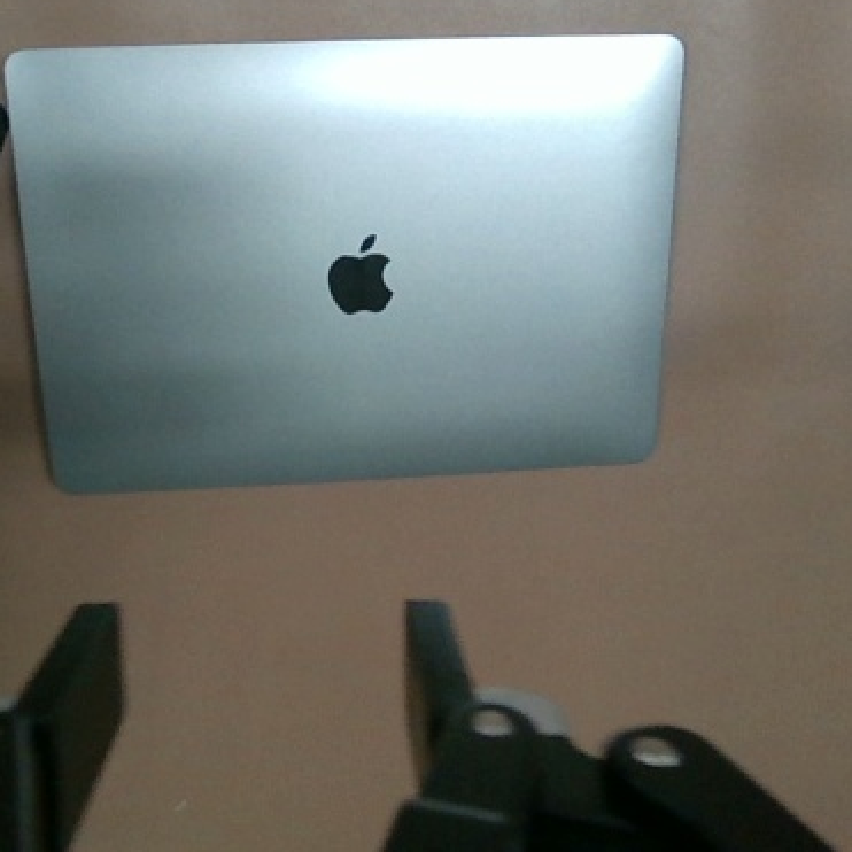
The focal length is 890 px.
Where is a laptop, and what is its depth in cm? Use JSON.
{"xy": [324, 260], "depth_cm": 41.5}
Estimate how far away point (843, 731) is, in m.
0.52
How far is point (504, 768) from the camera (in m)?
0.10
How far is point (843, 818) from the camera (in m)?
0.53
